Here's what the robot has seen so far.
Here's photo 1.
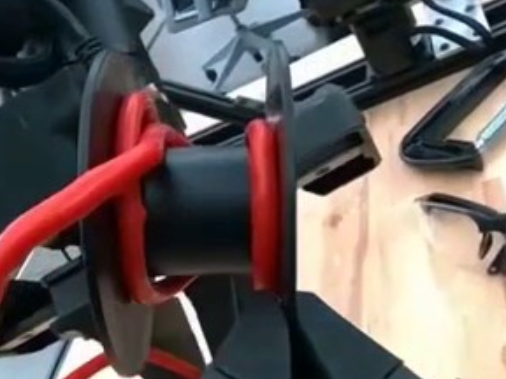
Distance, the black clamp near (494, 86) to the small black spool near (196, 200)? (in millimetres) 452
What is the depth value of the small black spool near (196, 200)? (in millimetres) 113
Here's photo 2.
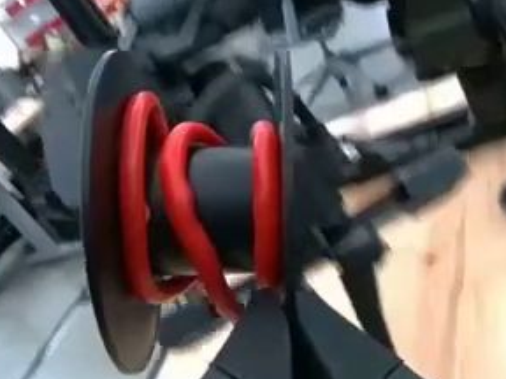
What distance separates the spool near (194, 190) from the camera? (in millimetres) 113
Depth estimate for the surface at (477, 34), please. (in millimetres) 527
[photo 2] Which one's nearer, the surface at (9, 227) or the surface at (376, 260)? surface at (376, 260)
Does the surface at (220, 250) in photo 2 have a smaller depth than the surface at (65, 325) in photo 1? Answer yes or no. Yes
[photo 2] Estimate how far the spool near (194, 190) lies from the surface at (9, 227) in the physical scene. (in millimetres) 3871
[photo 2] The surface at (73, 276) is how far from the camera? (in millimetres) 3094
